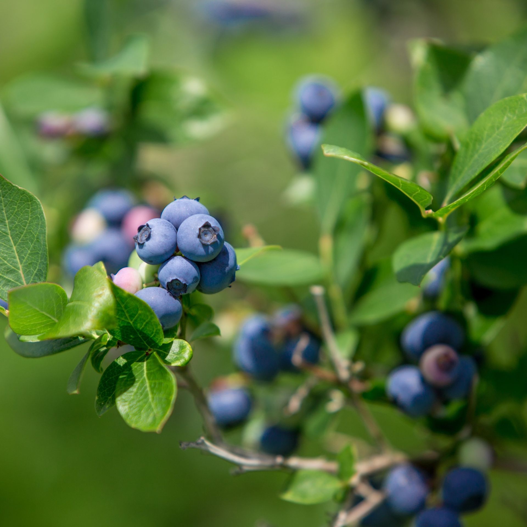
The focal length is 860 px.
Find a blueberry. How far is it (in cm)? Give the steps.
Location: (257, 349)
Edges: (250, 317), (262, 380)
Span in the image = √((262 − 250)² + (380 − 317)²) = 64 px
Actual span ≈ 2.0 cm
Depth = focal length × actual span ÷ span in the image = 860 × 2.0 ÷ 64 = 26.9 cm
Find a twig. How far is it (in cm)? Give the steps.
Location: (330, 335)
Edges: (314, 285), (344, 381)
Span in the image = √((344 − 314)² + (381 − 285)²) = 101 px
Actual span ≈ 2.9 cm
Depth = focal length × actual span ÷ span in the image = 860 × 2.9 ÷ 101 = 24.7 cm
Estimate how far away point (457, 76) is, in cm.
26.2
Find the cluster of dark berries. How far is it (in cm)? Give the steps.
Location: (432, 365)
Edges: (415, 417), (447, 316)
Span in the image = √((447 − 415)² + (417 − 316)²) = 106 px
Actual span ≈ 3.0 cm
Depth = focal length × actual span ÷ span in the image = 860 × 3.0 ÷ 106 = 24.3 cm
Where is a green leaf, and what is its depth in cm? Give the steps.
Location: (340, 171)
Edges: (323, 232), (358, 91)
Span in the image = √((358 − 323)² + (232 − 91)²) = 145 px
Actual span ≈ 4.7 cm
Depth = focal length × actual span ÷ span in the image = 860 × 4.7 ÷ 145 = 27.9 cm
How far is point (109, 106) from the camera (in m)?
0.32
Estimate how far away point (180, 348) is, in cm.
19.6
